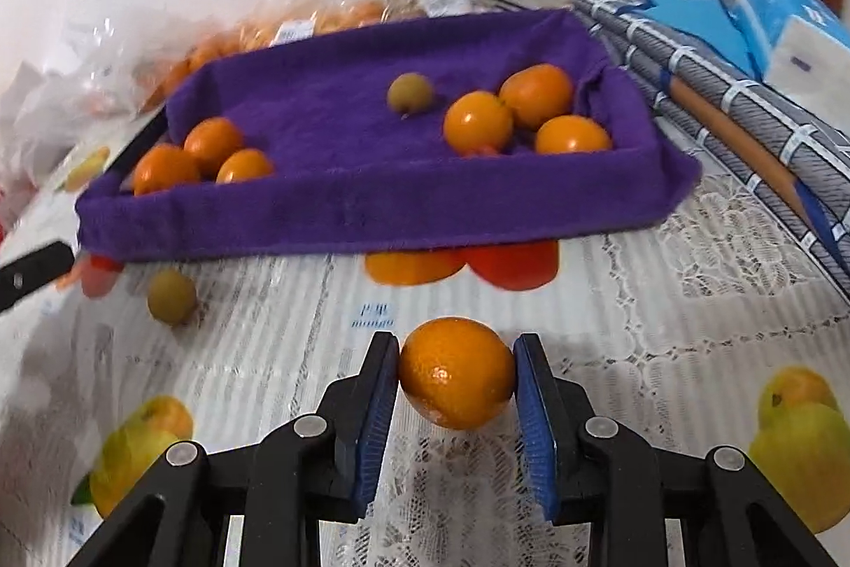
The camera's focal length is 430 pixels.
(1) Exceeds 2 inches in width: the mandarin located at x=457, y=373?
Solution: No
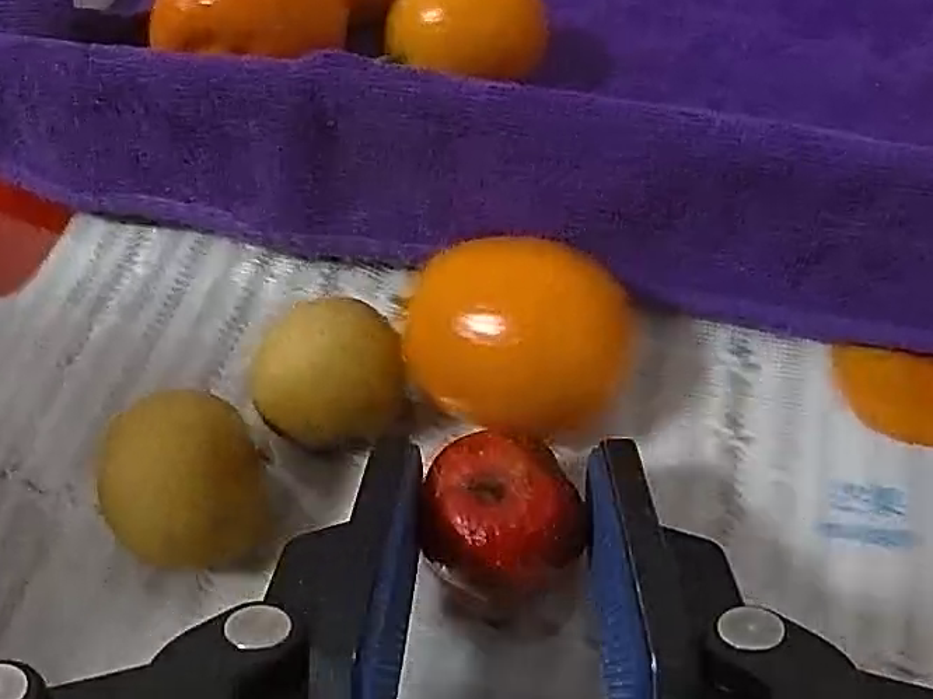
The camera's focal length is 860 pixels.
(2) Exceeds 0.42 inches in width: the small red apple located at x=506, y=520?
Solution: Yes
